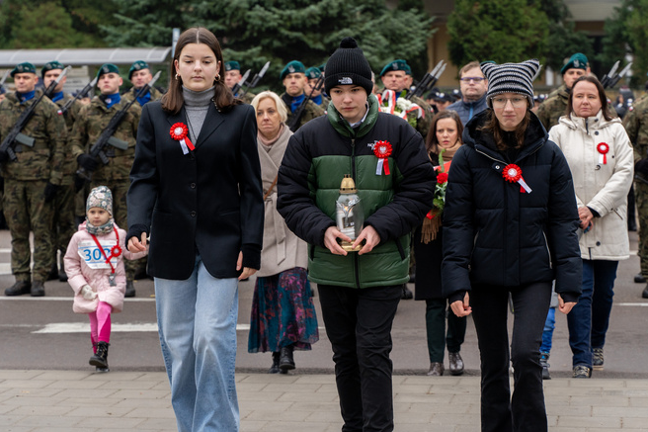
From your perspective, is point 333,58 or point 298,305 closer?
point 333,58

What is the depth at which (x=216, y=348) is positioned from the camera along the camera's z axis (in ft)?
17.3

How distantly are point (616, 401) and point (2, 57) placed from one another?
21572 mm

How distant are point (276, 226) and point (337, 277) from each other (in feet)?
8.69

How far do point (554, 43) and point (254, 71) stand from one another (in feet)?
35.4

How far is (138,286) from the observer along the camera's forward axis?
12.8 m

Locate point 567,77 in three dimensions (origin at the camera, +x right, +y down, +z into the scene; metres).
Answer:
(2.26, -1.28, 10.91)

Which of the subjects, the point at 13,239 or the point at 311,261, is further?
the point at 13,239

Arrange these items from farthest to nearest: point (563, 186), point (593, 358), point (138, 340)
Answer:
point (138, 340)
point (593, 358)
point (563, 186)

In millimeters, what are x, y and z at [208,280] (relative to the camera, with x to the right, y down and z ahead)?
(-517, 288, 5305)

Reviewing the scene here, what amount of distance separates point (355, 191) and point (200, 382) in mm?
1103

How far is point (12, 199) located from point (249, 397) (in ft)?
19.7

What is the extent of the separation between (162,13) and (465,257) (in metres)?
21.4

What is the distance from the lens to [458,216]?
5219mm

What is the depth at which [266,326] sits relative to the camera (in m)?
7.93

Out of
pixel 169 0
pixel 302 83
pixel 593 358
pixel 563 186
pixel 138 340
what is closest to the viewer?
pixel 563 186

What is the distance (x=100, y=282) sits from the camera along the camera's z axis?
820 cm

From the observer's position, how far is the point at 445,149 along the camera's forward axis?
7657 mm

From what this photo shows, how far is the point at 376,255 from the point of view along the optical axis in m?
5.22

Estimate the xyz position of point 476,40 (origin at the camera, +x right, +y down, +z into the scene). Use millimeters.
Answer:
(3882, -4472, 29997)

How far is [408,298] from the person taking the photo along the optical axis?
11474mm

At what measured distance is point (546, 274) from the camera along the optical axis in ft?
16.9

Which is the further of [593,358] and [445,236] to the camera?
[593,358]
